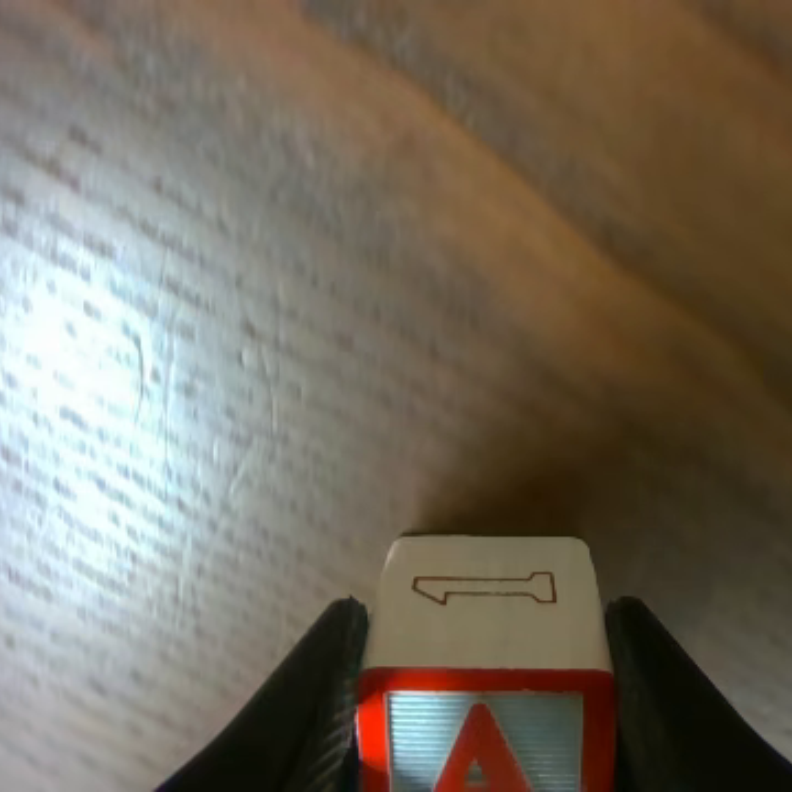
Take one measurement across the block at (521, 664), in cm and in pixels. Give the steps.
True span ≈ 2.7 cm
Edges: (364, 664), (610, 664)
Span in pixels = 610 − 364 = 246 px
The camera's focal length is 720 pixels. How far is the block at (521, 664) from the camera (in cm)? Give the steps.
Depth = focal length × true span / span in pixels = 720 × 2.7 / 246 = 7.9 cm
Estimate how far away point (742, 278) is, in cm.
9.6
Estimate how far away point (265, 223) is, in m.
0.096
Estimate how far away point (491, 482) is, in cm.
10.6
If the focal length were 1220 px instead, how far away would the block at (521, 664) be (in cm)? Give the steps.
Depth = focal length × true span / span in pixels = 1220 × 2.7 / 246 = 13.4 cm
